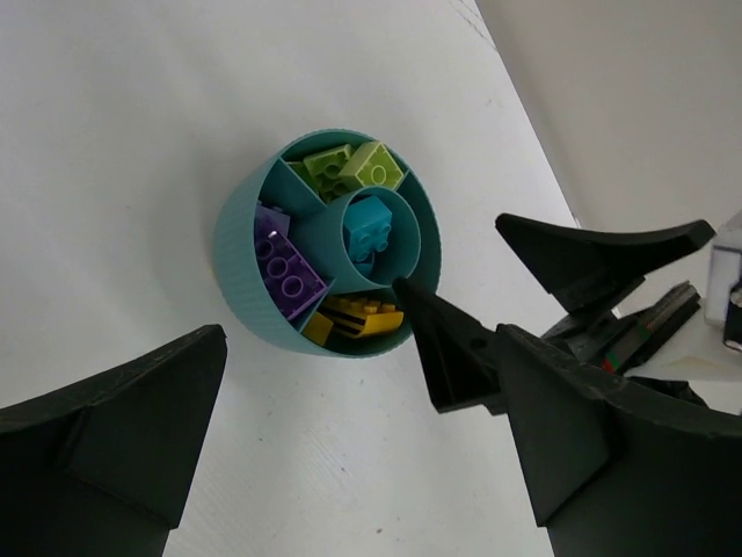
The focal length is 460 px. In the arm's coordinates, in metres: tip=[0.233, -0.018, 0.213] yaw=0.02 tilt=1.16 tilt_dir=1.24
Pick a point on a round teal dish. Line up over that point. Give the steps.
Round teal dish: pixel (238, 272)
Going straight down, the gripper lands at: (179, 344)
Offset right in the picture ≈ 0.014 m
Offset up in the picture ≈ 0.042 m
Picture right, in the arm's axes = (cos(yaw), sin(yaw)) = (cos(0.02), sin(0.02)) = (1.000, 0.020)
Picture up, in the arm's axes = (-sin(yaw), cos(yaw)) = (-0.020, 1.000)
Move = offset right * picture right + offset up * picture up = 0.014 * (1.000, 0.020) + 0.042 * (-0.020, 1.000) = (0.013, 0.042) m
Goal = tip + move = (0.233, -0.018) + (0.013, 0.042) = (0.246, 0.024) m
Length of the move = sqrt(0.013^2 + 0.042^2) = 0.044 m
Lined up already (within 0.02 m)? 0.044 >= 0.02, so no
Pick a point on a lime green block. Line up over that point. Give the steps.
Lime green block: pixel (372, 167)
Going straight down, the gripper lands at: (179, 344)
Offset right in the picture ≈ 0.089 m
Offset up in the picture ≈ 0.115 m
Picture right, in the arm's axes = (cos(yaw), sin(yaw)) = (cos(0.02), sin(0.02)) = (1.000, 0.020)
Picture up, in the arm's axes = (-sin(yaw), cos(yaw)) = (-0.020, 1.000)
Move = offset right * picture right + offset up * picture up = 0.089 * (1.000, 0.020) + 0.115 * (-0.020, 1.000) = (0.087, 0.117) m
Goal = tip + move = (0.233, -0.018) + (0.087, 0.117) = (0.320, 0.099) m
Length of the move = sqrt(0.087^2 + 0.117^2) = 0.146 m
Lined up already (within 0.02 m)? 0.146 >= 0.02, so no
